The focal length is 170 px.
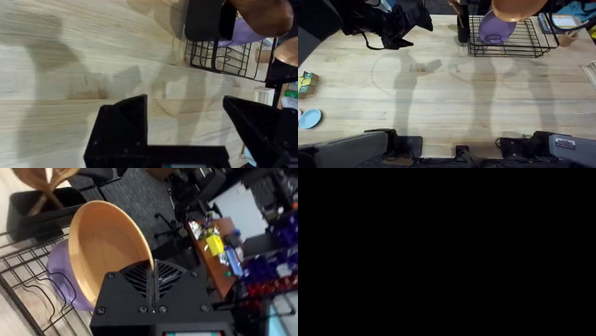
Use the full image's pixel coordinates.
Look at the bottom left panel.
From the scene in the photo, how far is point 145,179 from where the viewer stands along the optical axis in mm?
2993

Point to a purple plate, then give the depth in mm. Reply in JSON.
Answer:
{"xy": [63, 282], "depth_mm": 405}

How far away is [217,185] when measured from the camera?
2.10 metres

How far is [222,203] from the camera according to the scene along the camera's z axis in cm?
317.2

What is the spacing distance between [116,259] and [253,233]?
333.7cm

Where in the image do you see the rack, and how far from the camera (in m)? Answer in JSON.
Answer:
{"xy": [18, 286], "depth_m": 0.364}

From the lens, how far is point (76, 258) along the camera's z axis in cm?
24.7

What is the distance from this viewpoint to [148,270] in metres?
0.17

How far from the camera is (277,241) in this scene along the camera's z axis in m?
1.97

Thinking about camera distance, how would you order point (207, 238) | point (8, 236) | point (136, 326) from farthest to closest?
point (207, 238) > point (8, 236) > point (136, 326)

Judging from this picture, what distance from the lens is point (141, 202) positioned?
2.59 meters

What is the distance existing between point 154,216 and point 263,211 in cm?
186.6

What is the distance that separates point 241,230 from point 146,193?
1.83 metres

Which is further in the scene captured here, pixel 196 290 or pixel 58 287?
pixel 58 287

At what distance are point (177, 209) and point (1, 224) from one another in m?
2.10

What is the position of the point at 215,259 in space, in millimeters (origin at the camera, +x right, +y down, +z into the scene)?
(586, 92, 1554)

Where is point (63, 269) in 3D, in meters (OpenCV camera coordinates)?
(-0.207, 0.047, 0.400)

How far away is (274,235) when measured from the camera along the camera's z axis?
2127mm
